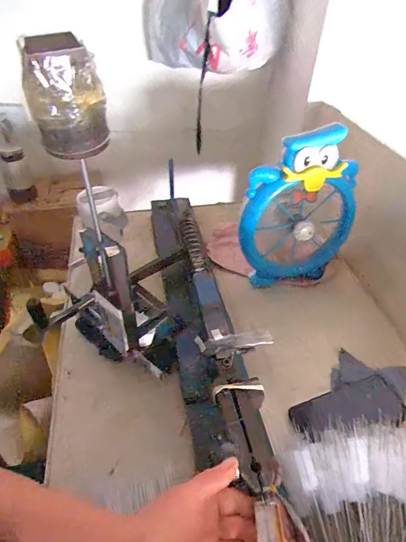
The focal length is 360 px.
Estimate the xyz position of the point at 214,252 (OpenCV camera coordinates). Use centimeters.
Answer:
(2.6, -4.3, 83.9)

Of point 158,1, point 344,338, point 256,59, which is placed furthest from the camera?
point 256,59

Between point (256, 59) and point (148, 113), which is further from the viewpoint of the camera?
point (148, 113)

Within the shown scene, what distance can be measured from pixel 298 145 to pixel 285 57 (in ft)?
1.909

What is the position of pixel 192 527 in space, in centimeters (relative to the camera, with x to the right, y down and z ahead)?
(-0.8, 20.6, 28.7)

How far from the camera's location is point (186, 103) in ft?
3.985

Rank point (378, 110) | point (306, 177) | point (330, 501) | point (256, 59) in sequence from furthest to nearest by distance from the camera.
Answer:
point (378, 110) > point (256, 59) > point (306, 177) > point (330, 501)

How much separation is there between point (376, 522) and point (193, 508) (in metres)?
0.223

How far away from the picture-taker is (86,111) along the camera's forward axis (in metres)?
0.298

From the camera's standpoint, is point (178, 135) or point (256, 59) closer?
point (256, 59)

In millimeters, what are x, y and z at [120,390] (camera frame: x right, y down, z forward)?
(-132, 189, 570)

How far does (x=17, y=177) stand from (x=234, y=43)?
2.585ft

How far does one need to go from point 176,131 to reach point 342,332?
0.982 m

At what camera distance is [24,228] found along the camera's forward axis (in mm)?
1293

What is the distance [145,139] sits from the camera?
1.254 metres

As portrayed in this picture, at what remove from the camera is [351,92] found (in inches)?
38.62

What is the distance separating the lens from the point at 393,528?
1.220ft

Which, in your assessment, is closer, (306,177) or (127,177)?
(306,177)

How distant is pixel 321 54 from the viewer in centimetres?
81.3

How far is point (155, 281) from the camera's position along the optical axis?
0.679 metres

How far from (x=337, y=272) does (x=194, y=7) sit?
0.644 meters

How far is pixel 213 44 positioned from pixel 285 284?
1.805 ft

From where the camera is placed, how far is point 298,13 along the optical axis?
954mm
